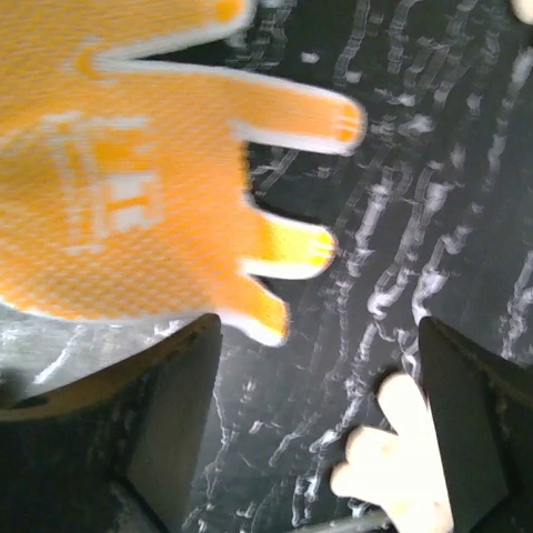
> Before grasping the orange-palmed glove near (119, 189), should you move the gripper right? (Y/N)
N
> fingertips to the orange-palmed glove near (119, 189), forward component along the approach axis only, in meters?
0.045 m forward.
